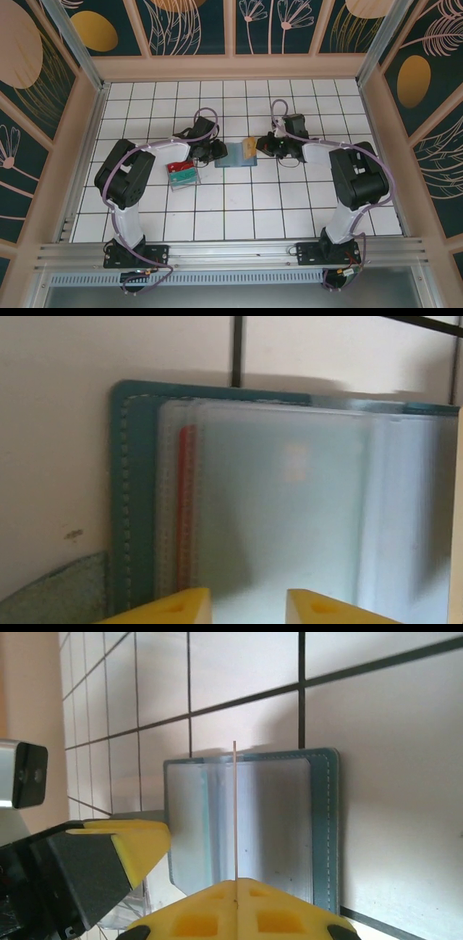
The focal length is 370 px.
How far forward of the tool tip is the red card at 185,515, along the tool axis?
1 centimeter
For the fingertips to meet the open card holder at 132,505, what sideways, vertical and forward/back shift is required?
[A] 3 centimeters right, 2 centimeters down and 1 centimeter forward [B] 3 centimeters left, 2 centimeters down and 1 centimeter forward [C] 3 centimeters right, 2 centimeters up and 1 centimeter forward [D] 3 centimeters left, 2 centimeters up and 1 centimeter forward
[D] 3 centimeters left, 2 centimeters up and 1 centimeter forward
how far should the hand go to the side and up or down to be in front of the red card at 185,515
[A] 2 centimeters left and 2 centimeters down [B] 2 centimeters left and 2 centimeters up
[B] 2 centimeters left and 2 centimeters up
